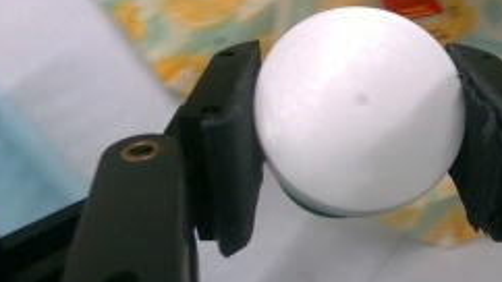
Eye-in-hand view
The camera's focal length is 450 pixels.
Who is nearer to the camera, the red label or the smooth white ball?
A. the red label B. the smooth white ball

B.

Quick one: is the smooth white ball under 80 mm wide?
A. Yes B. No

A.

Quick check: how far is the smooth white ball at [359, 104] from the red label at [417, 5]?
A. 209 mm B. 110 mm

A.

